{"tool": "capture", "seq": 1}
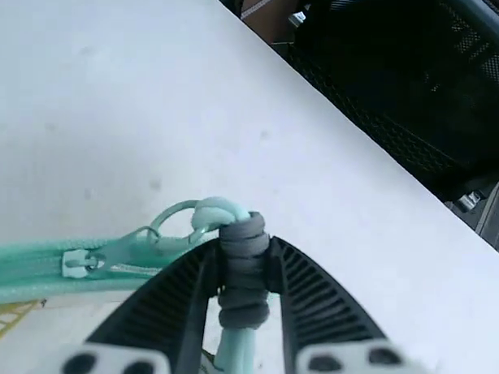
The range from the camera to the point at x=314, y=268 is 115 millimeters.
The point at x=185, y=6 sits 512 millimeters from the camera.
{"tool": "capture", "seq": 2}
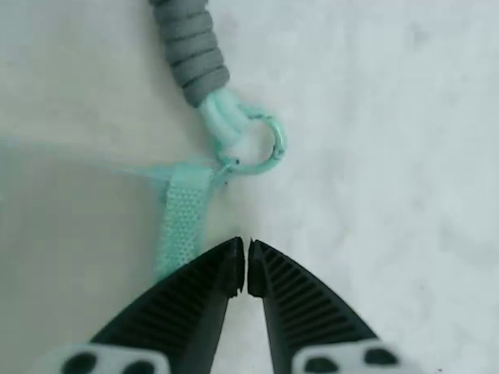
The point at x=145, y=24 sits 140 millimeters from the camera.
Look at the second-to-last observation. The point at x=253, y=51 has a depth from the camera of 519 millimeters.
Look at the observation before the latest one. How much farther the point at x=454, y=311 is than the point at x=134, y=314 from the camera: 342 millimeters.
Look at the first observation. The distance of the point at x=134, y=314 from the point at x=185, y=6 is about 509 millimeters.
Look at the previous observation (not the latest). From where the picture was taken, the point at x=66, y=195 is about 352 millimeters away.
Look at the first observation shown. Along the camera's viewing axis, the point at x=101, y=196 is 362 millimeters out.
